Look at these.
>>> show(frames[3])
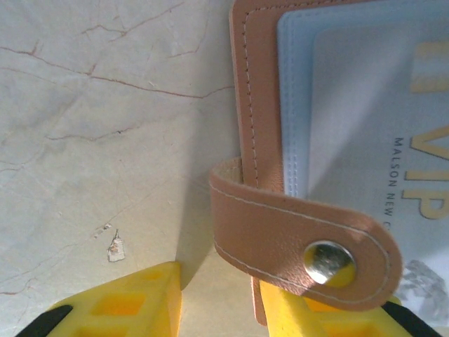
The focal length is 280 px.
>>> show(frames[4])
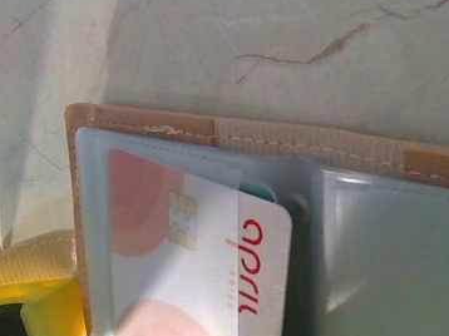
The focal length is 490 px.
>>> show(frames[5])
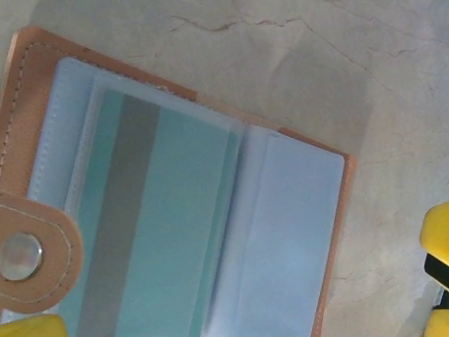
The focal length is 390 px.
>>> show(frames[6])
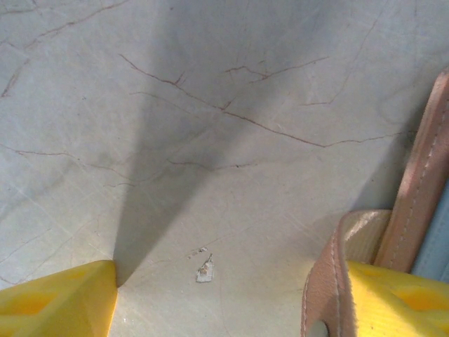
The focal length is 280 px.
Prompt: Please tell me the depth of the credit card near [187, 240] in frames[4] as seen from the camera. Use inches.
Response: Around 4.0 inches.

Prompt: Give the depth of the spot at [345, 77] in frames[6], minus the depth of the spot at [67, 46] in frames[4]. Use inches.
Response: -3.0 inches.

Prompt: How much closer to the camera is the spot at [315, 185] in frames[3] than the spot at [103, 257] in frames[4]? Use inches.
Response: 2.2 inches.

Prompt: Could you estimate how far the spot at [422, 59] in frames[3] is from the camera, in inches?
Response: Around 2.6 inches.

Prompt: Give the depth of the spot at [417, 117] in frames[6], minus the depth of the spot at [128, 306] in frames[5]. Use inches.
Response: -1.9 inches.

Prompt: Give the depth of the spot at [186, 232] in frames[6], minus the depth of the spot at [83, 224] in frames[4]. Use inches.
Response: -2.1 inches.

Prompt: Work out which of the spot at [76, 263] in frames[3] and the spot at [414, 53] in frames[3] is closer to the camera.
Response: The spot at [414, 53] in frames[3].

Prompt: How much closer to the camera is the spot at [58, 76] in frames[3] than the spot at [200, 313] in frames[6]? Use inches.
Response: 1.0 inches.

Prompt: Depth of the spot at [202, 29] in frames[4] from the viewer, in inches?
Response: Around 4.2 inches.

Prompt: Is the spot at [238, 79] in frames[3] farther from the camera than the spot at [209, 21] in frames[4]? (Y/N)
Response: N.

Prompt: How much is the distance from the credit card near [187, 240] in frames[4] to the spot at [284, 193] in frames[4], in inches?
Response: Around 1.0 inches.

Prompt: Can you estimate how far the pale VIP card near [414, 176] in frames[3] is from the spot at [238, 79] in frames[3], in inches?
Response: Around 2.1 inches.

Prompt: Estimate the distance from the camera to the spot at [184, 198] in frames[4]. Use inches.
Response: Around 4.0 inches.

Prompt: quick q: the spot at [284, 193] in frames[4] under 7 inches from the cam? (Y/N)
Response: Y.

